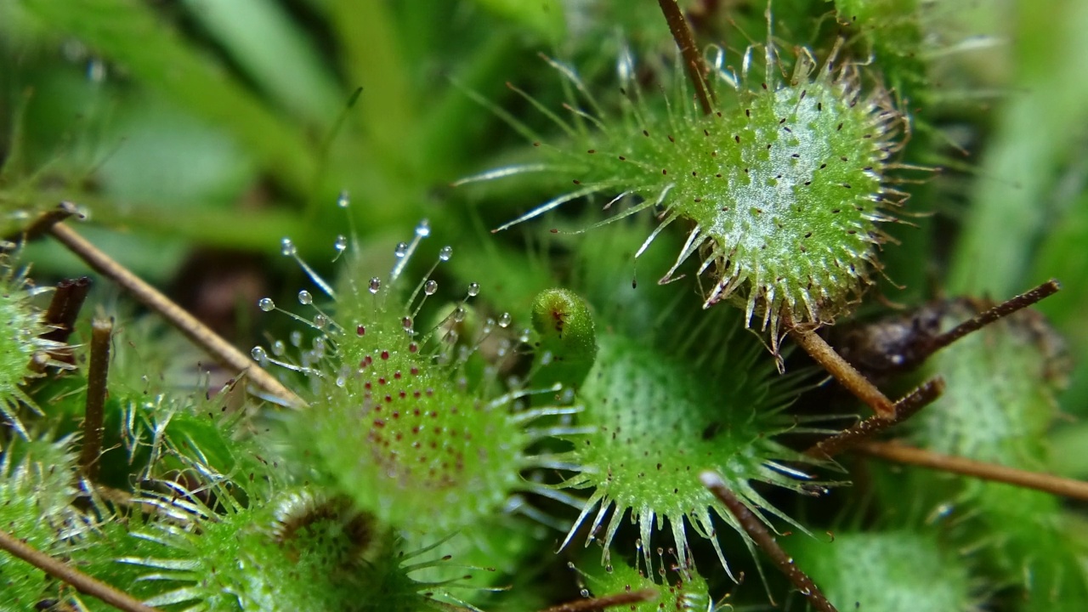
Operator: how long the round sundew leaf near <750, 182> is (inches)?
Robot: 0.4 in
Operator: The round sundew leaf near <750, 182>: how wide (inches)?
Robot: 0.2 in
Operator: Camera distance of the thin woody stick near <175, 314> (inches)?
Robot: 1.6 in
